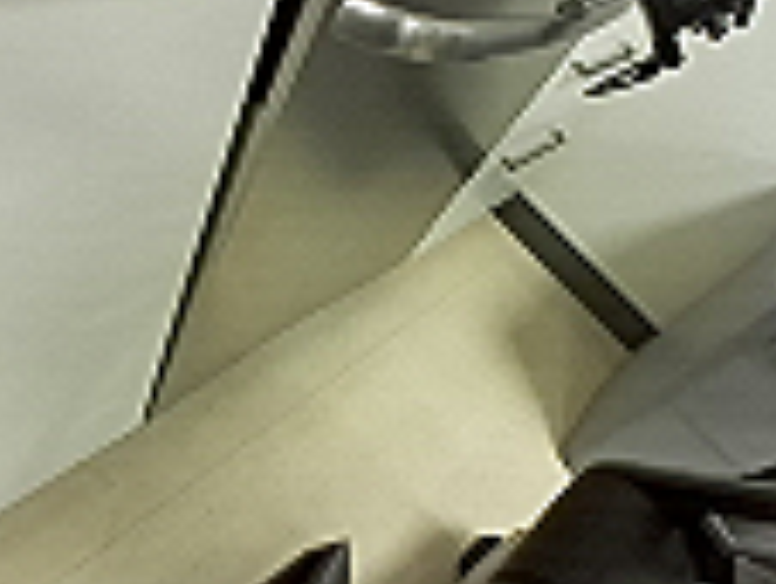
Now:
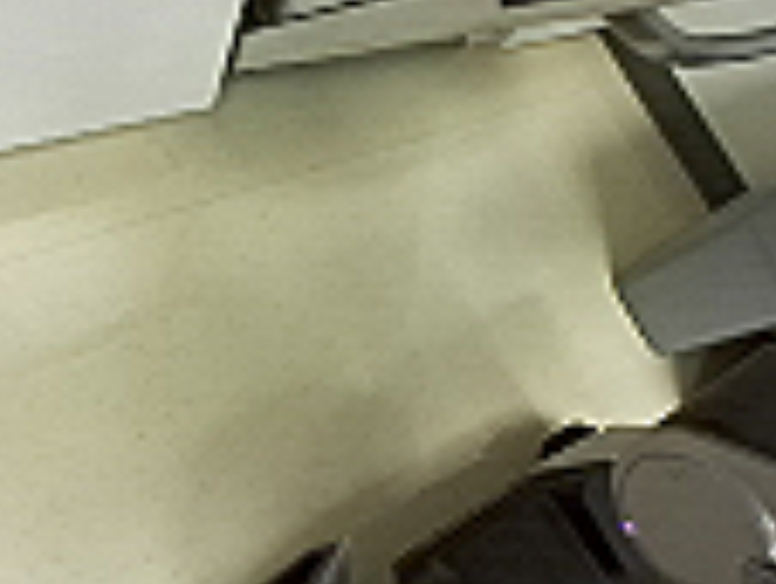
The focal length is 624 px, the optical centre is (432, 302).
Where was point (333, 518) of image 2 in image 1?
out of view
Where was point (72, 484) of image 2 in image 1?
out of view
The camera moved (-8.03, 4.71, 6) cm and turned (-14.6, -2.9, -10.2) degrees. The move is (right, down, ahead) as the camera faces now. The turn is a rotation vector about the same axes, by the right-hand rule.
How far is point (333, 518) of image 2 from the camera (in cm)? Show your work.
Same point in image 1: out of view, so can't triangulate
Depth ≈ 88.1 cm
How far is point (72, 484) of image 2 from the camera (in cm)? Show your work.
Same point in image 1: out of view, so can't triangulate
Depth ≈ 76.1 cm
